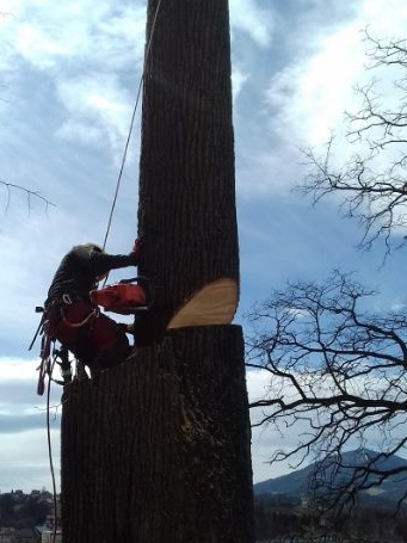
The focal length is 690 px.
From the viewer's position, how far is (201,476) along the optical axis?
2334mm

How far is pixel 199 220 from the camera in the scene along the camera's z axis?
9.31 feet

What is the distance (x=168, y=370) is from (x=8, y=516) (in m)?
23.2

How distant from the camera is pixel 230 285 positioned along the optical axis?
9.08 ft

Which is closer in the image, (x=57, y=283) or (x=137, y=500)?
(x=137, y=500)

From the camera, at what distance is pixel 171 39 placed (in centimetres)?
316

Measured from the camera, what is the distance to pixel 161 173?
295 centimetres

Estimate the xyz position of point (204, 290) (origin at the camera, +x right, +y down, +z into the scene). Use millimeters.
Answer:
(4, 75, 2720)

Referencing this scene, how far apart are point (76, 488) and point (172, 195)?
1227 mm

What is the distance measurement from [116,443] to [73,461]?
20 cm

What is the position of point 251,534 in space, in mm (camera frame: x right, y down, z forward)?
(168, 925, 2412)

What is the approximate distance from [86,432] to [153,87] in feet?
5.09

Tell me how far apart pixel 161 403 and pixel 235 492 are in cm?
40

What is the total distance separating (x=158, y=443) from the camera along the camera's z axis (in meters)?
2.35

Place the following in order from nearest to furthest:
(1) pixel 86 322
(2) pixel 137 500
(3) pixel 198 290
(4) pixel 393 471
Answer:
(2) pixel 137 500 < (3) pixel 198 290 < (1) pixel 86 322 < (4) pixel 393 471

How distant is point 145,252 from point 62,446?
2.83 ft

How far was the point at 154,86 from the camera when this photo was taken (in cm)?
311

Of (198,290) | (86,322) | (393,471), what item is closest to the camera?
(198,290)

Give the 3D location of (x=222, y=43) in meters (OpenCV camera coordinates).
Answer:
(0.09, -1.04, 3.22)

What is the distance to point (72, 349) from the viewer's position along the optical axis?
3272 mm

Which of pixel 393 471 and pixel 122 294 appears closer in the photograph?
pixel 122 294

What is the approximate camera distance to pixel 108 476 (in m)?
2.36

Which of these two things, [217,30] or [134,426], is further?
[217,30]
